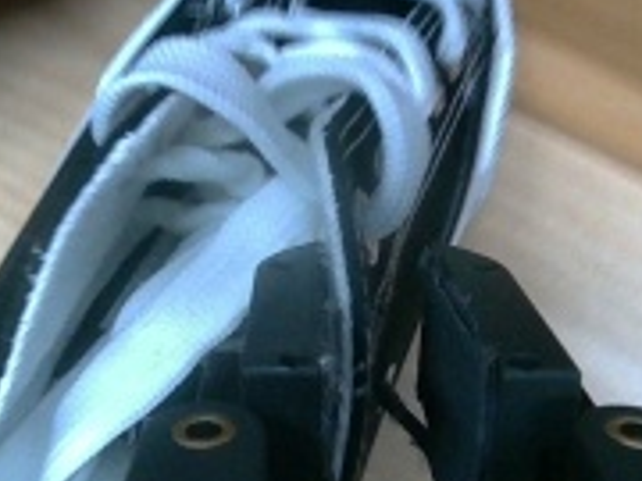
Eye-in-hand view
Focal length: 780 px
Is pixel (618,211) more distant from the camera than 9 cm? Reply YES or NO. YES.
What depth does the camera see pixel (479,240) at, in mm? 209 mm.
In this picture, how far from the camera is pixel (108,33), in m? 0.231 m.
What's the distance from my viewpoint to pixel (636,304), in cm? 20.4 cm.
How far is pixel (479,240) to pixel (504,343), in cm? 13.2 cm.
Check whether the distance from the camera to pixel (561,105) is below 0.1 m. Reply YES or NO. NO.
